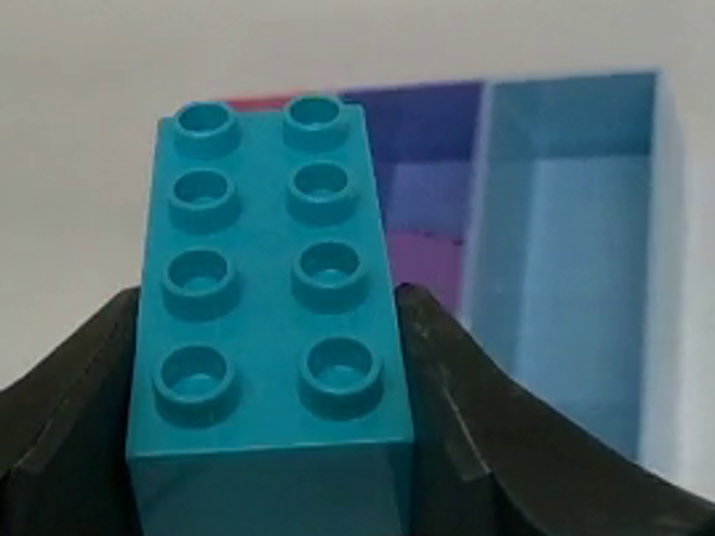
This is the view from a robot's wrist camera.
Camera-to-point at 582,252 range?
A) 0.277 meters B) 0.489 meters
B
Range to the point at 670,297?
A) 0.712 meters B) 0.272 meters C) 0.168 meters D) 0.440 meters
D
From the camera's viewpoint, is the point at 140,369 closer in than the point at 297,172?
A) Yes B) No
A
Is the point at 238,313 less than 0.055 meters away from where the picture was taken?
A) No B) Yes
A
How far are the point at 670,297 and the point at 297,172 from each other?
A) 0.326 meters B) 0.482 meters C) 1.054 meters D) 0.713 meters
A
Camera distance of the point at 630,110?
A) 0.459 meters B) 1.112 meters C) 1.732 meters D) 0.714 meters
A
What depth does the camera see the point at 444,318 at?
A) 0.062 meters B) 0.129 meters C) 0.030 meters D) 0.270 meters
B
